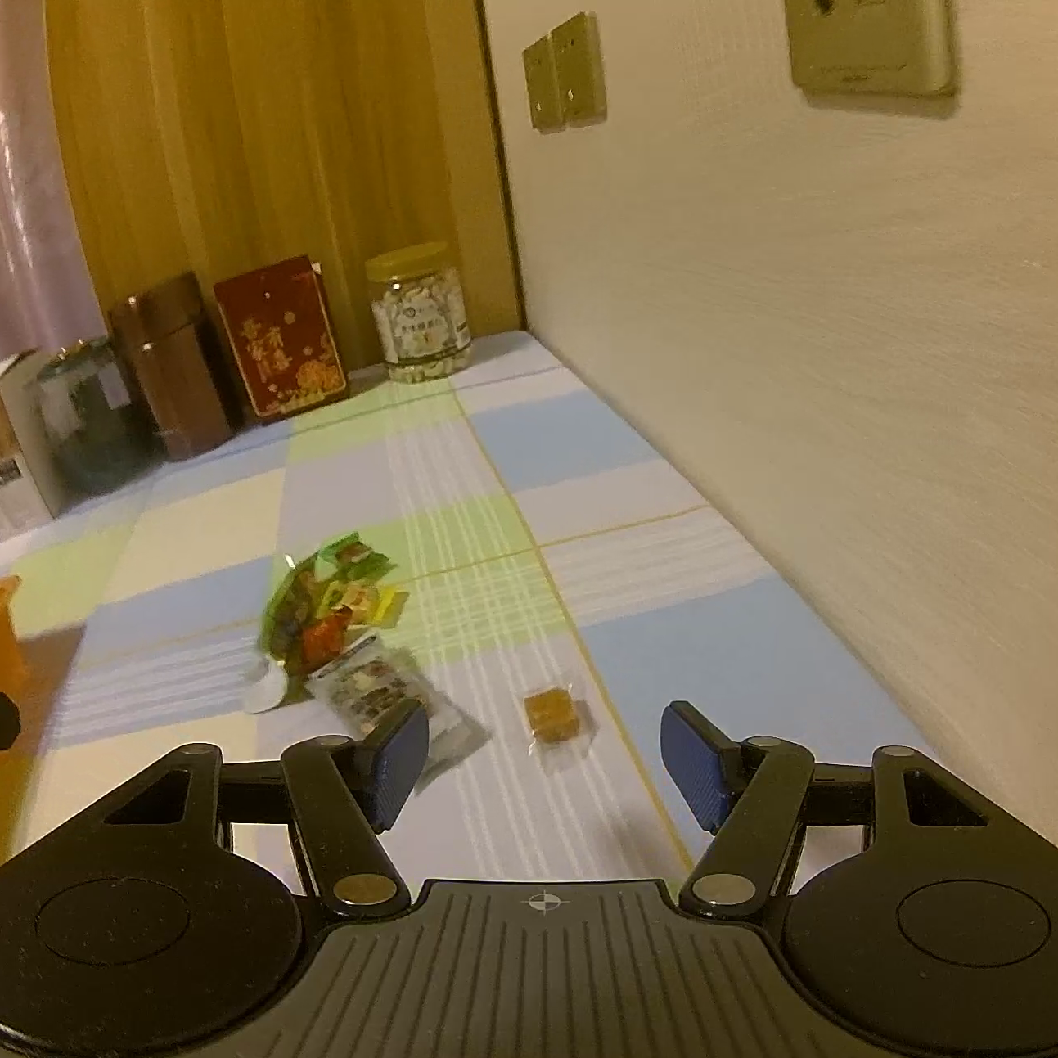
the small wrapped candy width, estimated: 2.4 centimeters.
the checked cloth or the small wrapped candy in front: The small wrapped candy.
